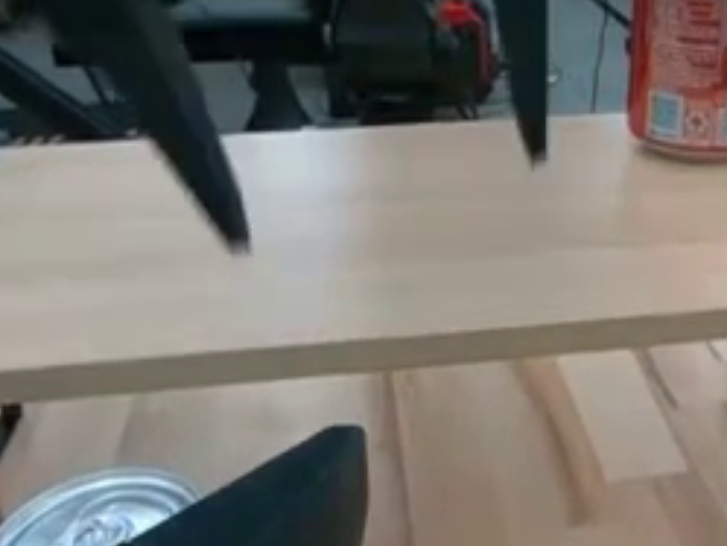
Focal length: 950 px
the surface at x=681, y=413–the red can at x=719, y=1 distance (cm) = 21.8
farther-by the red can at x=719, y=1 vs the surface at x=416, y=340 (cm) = 5.8
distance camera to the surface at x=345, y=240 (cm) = 35.5
